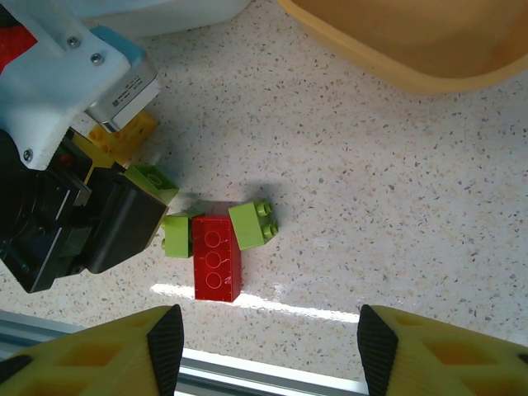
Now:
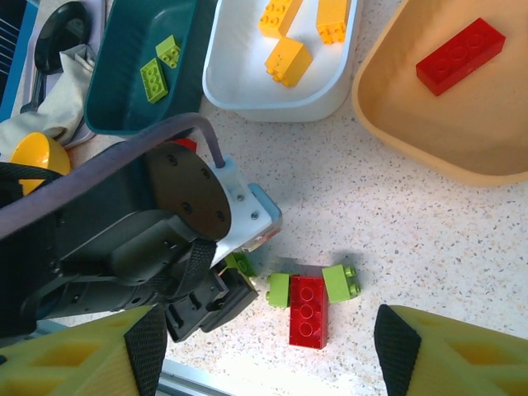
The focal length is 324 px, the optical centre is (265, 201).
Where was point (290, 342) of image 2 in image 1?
[196, 297]
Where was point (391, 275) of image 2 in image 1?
[314, 209]
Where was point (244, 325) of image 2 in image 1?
[144, 276]
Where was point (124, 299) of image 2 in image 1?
out of view
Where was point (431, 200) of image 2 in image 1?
[364, 112]
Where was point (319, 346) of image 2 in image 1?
[230, 299]
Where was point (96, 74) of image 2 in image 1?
out of view
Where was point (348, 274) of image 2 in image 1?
[261, 213]
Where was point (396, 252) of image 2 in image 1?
[320, 180]
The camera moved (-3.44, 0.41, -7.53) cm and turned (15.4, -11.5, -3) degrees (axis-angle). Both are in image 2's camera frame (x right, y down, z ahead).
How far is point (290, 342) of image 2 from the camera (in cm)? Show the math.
Same point in image 1: (196, 297)
Lens distortion: small
Without the rotation = (196, 297) rotated by (-15.4, 11.5, 3) degrees = (250, 396)
Parallax in y = 396 − 342 = 54 px
Pixels from centre = 396 − 201 = 195 px
Depth = (focal length × move down − pixels from centre × move ahead) / parallax = (324 × 0.41 − 195 × (-7.53)) / 54 = (132.84 − (-1468.35)) / 54 = 1601.19 / 54 = 29.7 cm
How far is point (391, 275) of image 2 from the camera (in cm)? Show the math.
Same point in image 1: (314, 209)
Lens distortion: small
Without the rotation = (314, 209) rotated by (-15.4, 11.5, 3) degrees = (385, 307)
Parallax in y = 307 − 275 = 32 px
Pixels from centre = 307 − 201 = 106 px
Depth = (focal length × move down − pixels from centre × move ahead) / parallax = (324 × 0.41 − 106 × (-7.53)) / 32 = (132.84 − (-798.18)) / 32 = 931.02 / 32 = 29.1 cm
